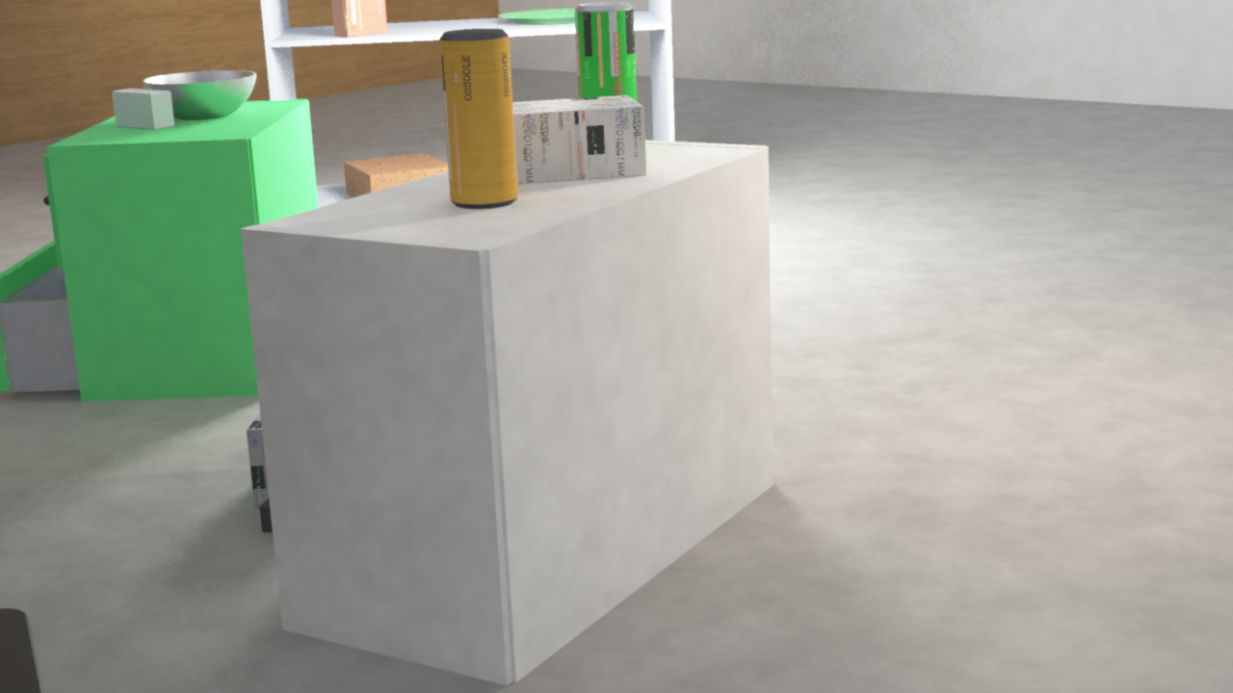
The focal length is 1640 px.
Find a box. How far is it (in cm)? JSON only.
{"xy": [579, 139], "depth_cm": 136.1}
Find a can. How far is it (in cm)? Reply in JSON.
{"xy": [479, 117], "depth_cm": 124.1}
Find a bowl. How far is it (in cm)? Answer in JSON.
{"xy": [206, 93], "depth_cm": 198.9}
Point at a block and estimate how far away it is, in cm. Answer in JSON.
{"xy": [143, 109], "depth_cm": 195.9}
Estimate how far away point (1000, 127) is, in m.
3.69
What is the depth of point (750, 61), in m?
4.66
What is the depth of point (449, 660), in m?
1.23
